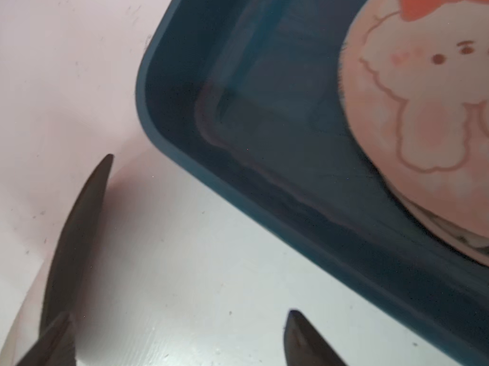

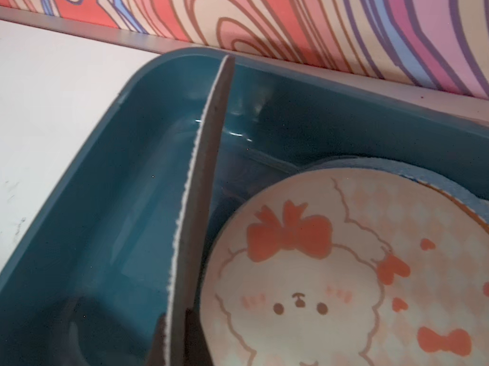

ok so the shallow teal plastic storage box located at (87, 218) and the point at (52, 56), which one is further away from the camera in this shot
point at (52, 56)
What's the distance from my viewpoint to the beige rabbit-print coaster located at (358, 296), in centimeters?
20.6
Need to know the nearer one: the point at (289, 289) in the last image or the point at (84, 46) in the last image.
point at (289, 289) in the last image
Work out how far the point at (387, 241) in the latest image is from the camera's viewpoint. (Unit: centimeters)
21.5
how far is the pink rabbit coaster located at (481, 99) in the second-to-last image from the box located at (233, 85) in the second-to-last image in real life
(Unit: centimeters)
14.9
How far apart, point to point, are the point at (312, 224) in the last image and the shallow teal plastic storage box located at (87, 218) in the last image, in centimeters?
15.7
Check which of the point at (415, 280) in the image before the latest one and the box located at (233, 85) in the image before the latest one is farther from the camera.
box located at (233, 85) in the image before the latest one
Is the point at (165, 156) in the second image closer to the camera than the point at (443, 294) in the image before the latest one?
no
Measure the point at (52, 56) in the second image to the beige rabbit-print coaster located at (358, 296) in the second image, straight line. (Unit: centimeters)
36.3
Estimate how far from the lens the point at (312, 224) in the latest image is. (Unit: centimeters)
22.0
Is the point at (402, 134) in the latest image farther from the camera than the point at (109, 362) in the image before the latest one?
no
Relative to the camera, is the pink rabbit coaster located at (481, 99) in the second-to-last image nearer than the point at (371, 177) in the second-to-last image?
yes
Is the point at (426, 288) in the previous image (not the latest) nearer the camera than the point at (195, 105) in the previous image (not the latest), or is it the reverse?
point at (426, 288) in the previous image (not the latest)
